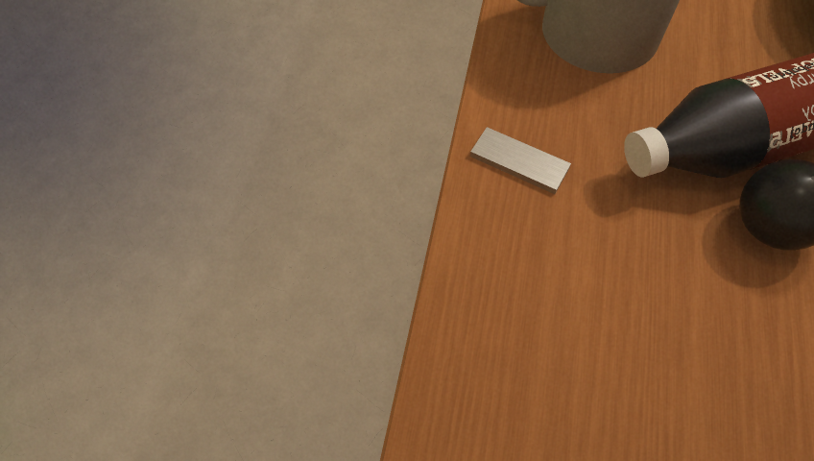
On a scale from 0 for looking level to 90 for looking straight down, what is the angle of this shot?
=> around 59°
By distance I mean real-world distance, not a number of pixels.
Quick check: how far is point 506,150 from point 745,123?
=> around 15.0 cm
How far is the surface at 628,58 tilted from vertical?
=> around 1°
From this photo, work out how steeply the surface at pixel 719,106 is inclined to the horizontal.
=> around 27°
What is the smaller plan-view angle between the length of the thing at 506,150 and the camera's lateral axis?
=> around 30°
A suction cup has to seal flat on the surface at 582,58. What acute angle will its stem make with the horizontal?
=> around 1°
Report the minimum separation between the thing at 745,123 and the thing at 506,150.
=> around 3.6 cm
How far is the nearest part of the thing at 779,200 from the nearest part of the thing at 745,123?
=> around 0.5 cm
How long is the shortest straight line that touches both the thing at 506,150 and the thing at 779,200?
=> around 10.9 cm
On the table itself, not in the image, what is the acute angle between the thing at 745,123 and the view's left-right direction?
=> around 20°
